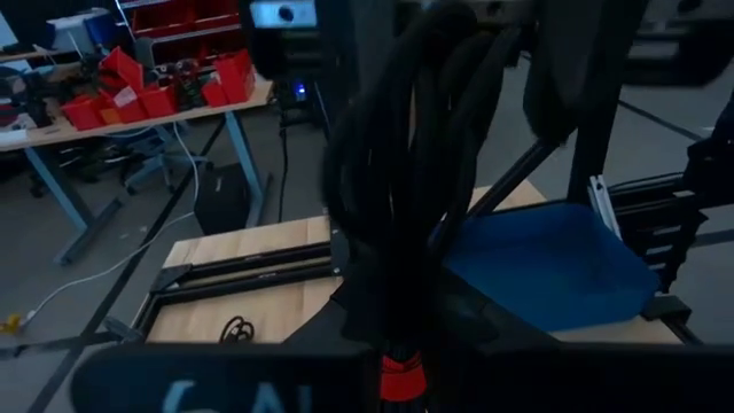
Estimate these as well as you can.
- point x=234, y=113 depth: 2.188 m
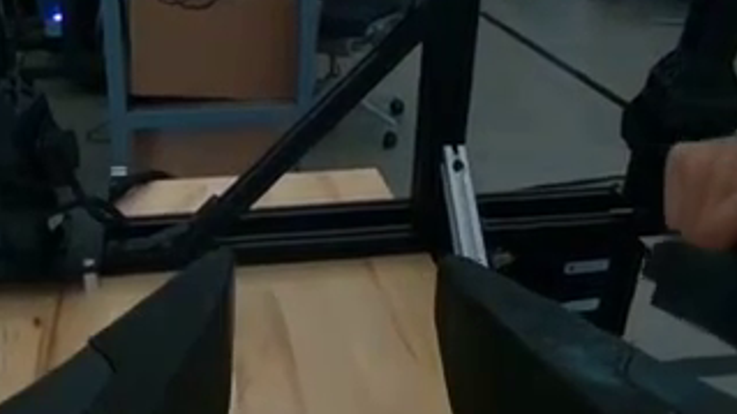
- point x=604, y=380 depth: 0.073 m
